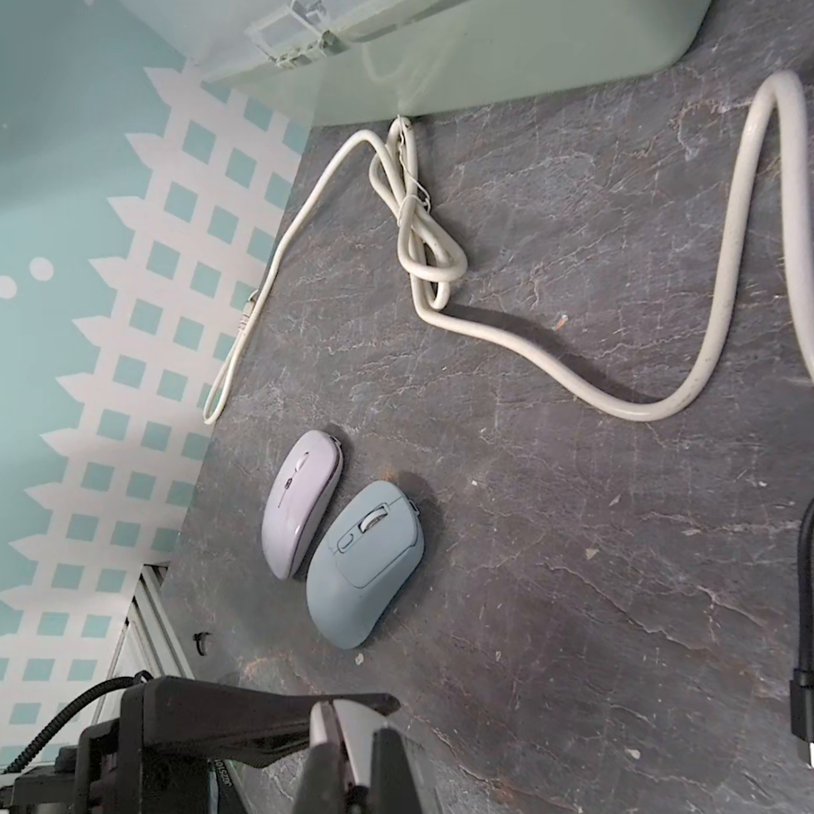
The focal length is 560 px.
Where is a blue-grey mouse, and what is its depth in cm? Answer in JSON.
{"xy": [369, 553], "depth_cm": 32.9}
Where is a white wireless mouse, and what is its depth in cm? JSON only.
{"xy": [308, 476], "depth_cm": 41.1}
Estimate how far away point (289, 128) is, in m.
0.633
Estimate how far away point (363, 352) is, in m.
0.424
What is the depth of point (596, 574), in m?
0.248
